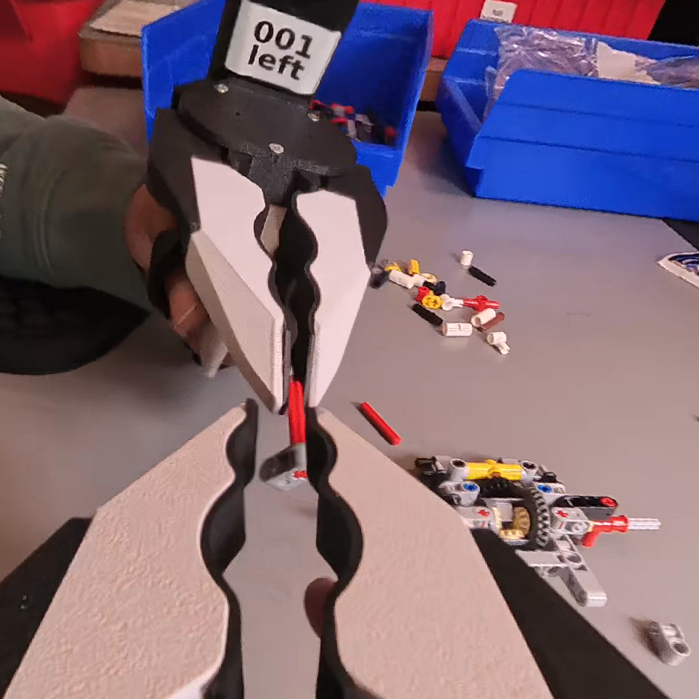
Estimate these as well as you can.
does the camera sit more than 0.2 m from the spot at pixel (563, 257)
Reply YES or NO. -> YES
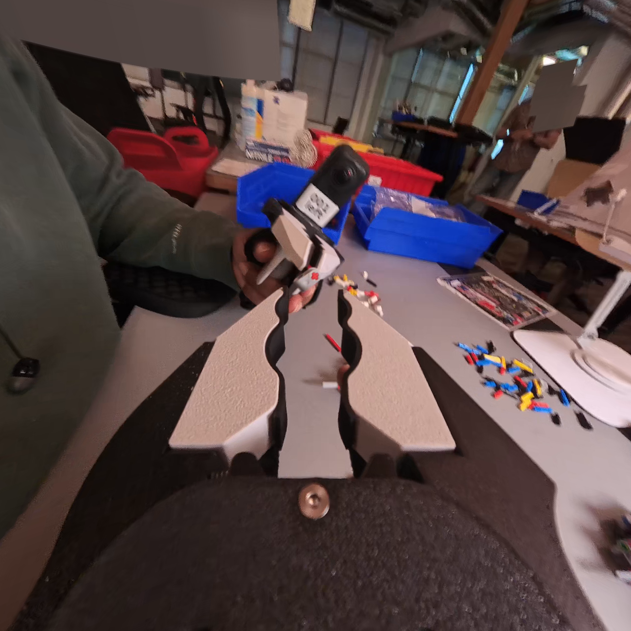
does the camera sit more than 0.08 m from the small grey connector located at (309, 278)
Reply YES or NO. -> YES
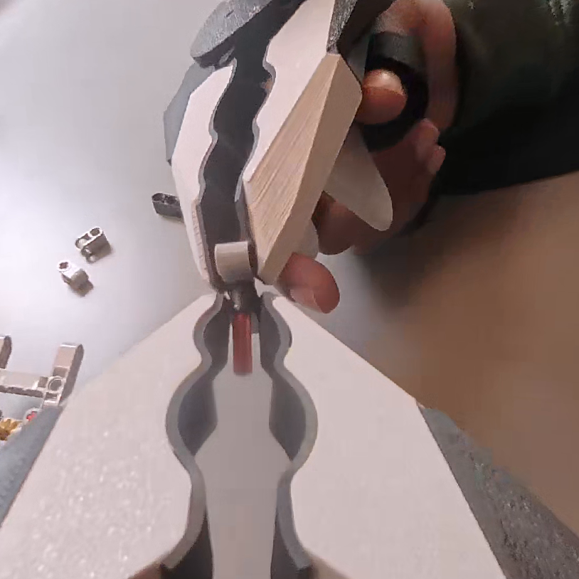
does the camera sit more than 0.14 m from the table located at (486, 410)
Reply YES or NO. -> YES
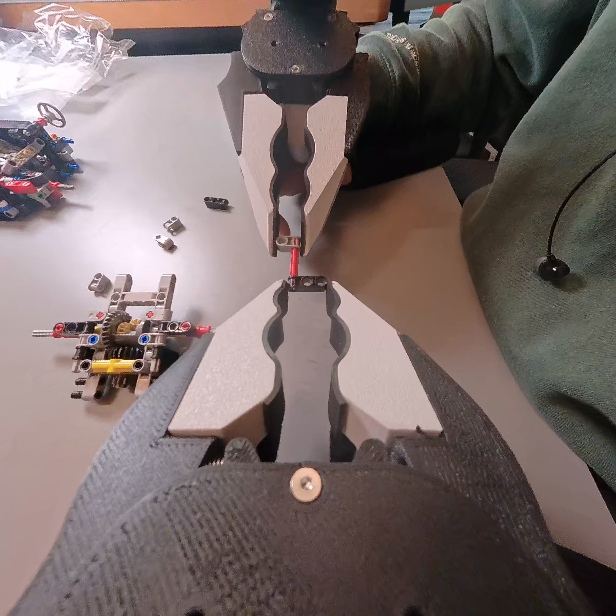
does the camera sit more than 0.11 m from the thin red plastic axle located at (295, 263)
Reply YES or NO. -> YES
